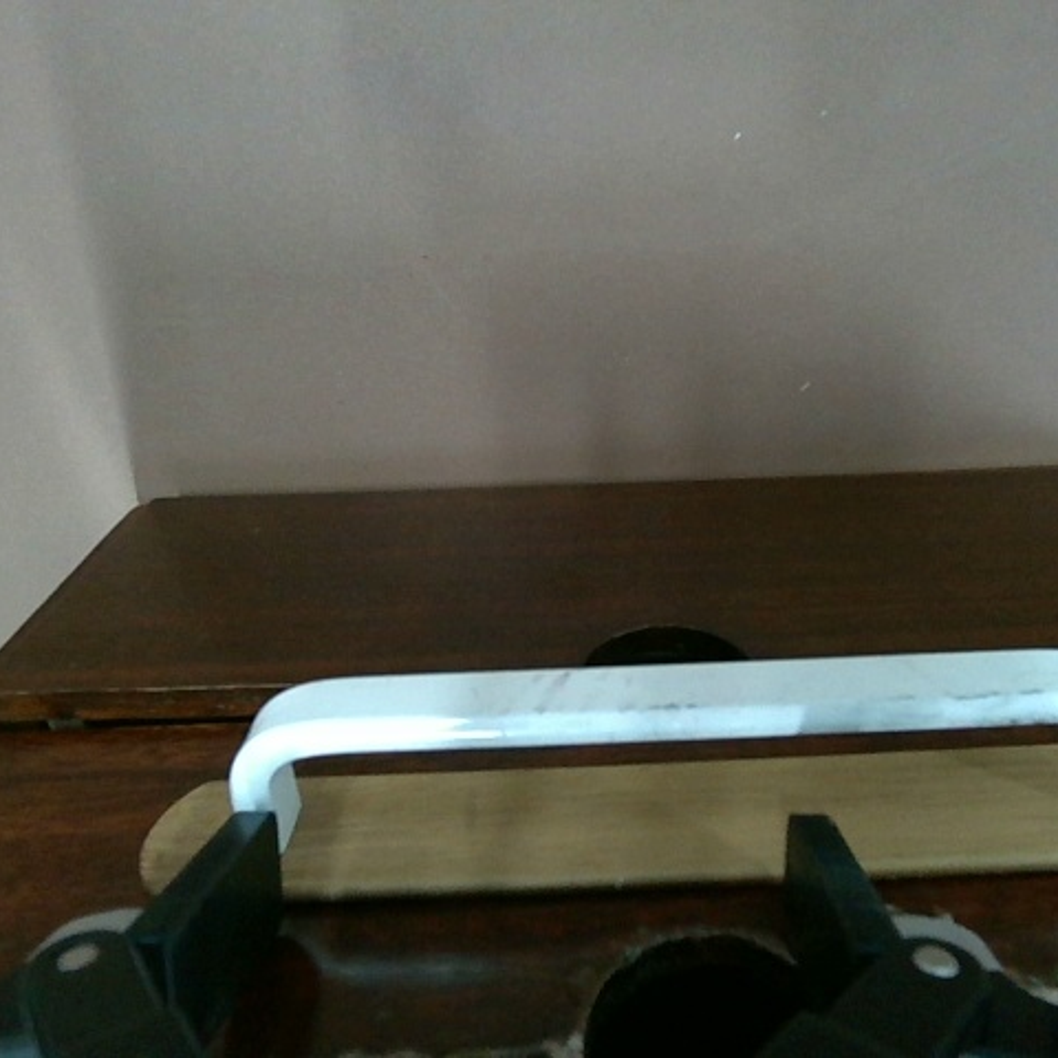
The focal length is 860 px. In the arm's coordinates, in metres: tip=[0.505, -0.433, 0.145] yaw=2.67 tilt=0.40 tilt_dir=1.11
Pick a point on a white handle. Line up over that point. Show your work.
White handle: at (981, 688)
Going straight down, the gripper lands at: (549, 508)
Offset right in the picture ~ 0.079 m
Offset up in the picture ~ 0.041 m, ignoring height (the point only appears below the landing spot because of the viewpoint)
Picture right, in the arm's axes = (cos(yaw), sin(yaw)) = (cos(2.67), sin(2.67)) = (-0.891, 0.454)
Picture up, in the arm's axes = (-sin(yaw), cos(yaw)) = (-0.454, -0.891)
Move = offset right * picture right + offset up * picture up = 0.079 * (-0.891, 0.454) + 0.041 * (-0.454, -0.891) = (-0.089, -0.001) m
Target = tip + move = (0.505, -0.433) + (-0.089, -0.001) = (0.416, -0.434) m
Length of the move = sqrt((-0.089)**2 + (-0.001)**2) = 0.089 m
Lined up before moving (within 0.02 m)? 0.089 >= 0.02, so no
